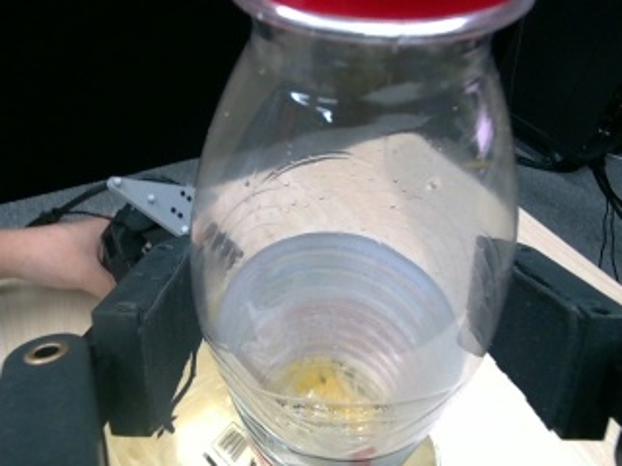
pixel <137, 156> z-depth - 668 millimetres
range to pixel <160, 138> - 677 millimetres
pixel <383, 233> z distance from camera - 62 millimetres
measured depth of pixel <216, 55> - 654 millimetres
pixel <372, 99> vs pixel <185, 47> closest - pixel <372, 99>
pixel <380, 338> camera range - 68 millimetres
